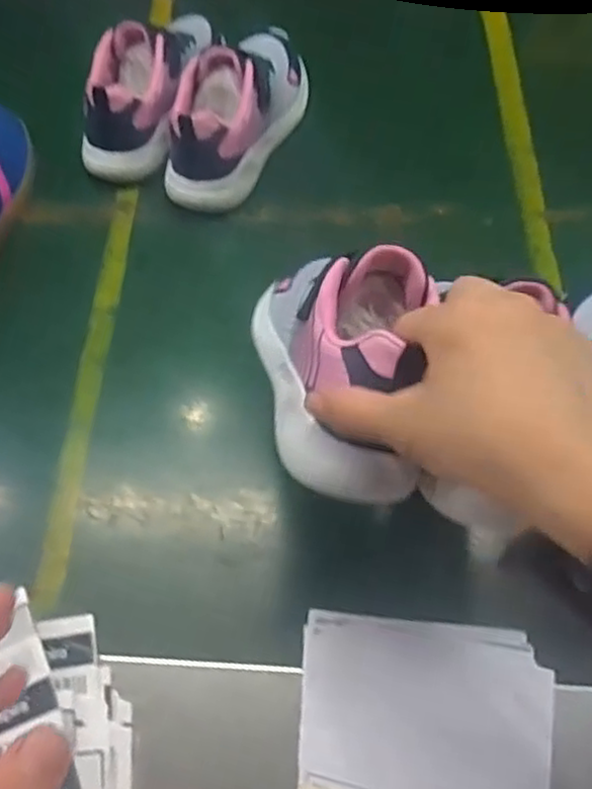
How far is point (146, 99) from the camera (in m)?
0.603
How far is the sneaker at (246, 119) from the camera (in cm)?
63.7
